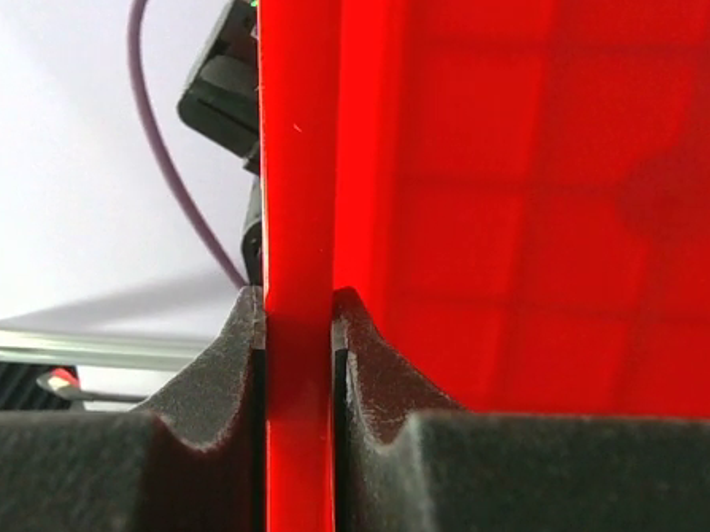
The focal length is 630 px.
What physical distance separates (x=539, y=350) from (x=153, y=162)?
1.939ft

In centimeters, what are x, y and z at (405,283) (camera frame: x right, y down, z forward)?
(1.5, 0.5, 19.2)

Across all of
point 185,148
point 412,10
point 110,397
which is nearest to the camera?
point 412,10

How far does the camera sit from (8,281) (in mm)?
797

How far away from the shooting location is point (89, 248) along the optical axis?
2.510 feet

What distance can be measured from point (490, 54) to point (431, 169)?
34 millimetres

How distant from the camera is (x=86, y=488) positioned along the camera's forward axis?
37 millimetres

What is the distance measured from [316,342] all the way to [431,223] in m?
0.075

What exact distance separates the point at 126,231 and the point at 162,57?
227mm

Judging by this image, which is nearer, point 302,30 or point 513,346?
point 302,30

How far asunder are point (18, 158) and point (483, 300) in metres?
0.675

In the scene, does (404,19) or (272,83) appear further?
(404,19)

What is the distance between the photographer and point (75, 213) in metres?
0.736

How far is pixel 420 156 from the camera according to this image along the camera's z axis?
0.573 feet

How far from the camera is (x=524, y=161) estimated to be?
0.585 feet

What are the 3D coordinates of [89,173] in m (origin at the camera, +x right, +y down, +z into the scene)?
(-0.312, -0.108, 0.706)

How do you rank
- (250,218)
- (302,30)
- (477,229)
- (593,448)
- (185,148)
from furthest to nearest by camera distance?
(185,148) → (250,218) → (477,229) → (302,30) → (593,448)

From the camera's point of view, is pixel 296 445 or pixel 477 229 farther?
pixel 477 229

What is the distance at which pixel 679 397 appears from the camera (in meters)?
0.209

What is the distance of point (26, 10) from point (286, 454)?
0.648 m

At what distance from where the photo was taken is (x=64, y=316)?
829mm

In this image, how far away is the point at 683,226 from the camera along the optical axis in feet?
0.621

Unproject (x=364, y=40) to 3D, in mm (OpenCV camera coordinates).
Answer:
(2, -58, 157)
